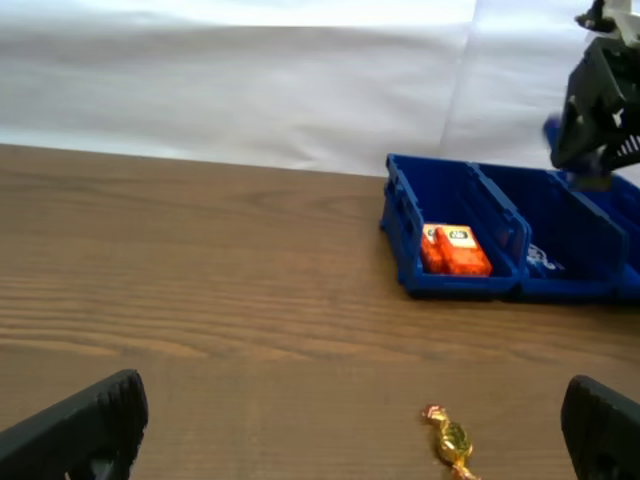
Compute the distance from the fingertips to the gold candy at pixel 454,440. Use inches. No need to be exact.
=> 8
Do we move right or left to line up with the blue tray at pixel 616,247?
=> right
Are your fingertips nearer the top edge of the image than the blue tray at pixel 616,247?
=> no
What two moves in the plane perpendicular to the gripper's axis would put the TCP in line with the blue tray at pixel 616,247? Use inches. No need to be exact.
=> right by 9, then down by 4
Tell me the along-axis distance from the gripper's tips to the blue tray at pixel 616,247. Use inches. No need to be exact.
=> 12
